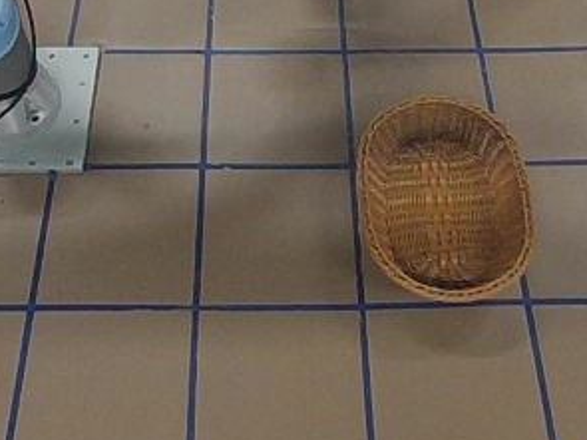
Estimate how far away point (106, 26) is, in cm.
132.2
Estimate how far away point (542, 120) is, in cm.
122.0
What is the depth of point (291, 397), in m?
0.998
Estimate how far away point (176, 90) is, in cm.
125.7
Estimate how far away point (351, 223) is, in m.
1.123
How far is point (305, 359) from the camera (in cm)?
102.6
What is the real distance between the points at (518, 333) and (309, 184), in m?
0.381
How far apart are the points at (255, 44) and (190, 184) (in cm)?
30.6
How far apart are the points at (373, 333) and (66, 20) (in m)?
0.789
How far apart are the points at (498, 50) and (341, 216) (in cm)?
44.3
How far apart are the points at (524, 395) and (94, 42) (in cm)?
90.8
